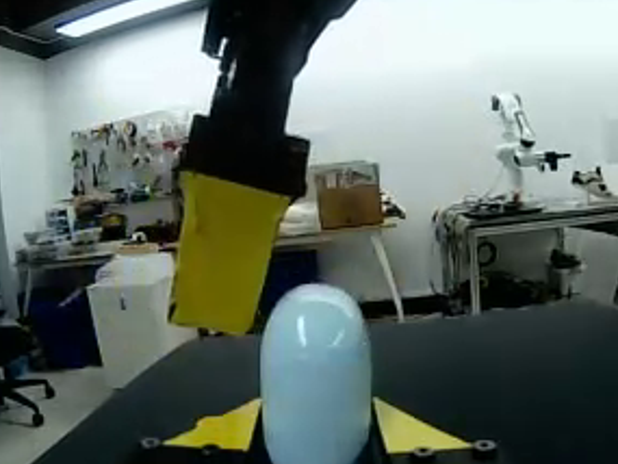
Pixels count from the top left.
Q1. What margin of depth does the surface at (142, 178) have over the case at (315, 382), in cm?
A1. 329

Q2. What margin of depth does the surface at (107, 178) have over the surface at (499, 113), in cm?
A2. 77

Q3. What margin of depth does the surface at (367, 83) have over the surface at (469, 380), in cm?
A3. 263

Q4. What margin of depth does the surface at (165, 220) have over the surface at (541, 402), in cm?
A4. 298

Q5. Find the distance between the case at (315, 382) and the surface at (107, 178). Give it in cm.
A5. 378

